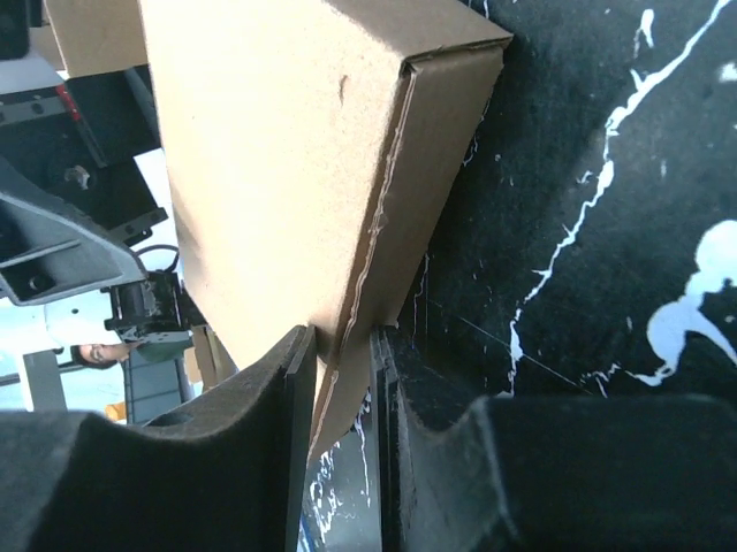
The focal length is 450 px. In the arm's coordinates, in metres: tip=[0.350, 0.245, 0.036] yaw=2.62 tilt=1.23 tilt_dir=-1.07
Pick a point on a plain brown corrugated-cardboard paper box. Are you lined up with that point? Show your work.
Plain brown corrugated-cardboard paper box: at (318, 120)
Spot straight below the gripper: (403, 319)
Gap right in the image ≈ 0.022 m, after correcting for the viewing angle (in raw pixels, the point is left of the landing spot)
Gap up in the image ≈ 0.067 m
Image right, in the arm's axes = (cos(yaw), sin(yaw)) = (cos(2.62), sin(2.62)) = (-0.867, 0.498)
Image up, in the arm's axes = (-sin(yaw), cos(yaw)) = (-0.498, -0.867)
Move = gap right × image right + gap up × image up = 0.022 × (-0.867, 0.498) + 0.067 × (-0.498, -0.867) = (-0.052, -0.047) m
New position = tip + move = (0.350, 0.245) + (-0.052, -0.047) = (0.298, 0.198) m
Distance to move = √((-0.052)² + (-0.047)²) = 0.070 m
Lined up (within 0.02 m)? 0.070 ≥ 0.02, so no
